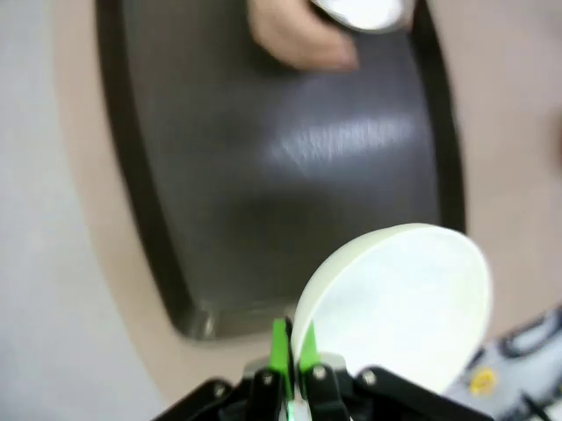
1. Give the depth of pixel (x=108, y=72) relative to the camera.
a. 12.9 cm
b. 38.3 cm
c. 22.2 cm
c. 22.2 cm
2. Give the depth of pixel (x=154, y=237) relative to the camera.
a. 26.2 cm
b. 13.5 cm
a. 26.2 cm
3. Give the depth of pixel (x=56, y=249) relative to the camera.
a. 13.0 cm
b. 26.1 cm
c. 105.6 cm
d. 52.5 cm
b. 26.1 cm
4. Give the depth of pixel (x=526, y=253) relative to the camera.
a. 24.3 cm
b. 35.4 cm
b. 35.4 cm
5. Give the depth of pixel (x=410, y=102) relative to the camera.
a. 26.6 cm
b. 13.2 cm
a. 26.6 cm
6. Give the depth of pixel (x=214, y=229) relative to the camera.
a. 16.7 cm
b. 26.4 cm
b. 26.4 cm
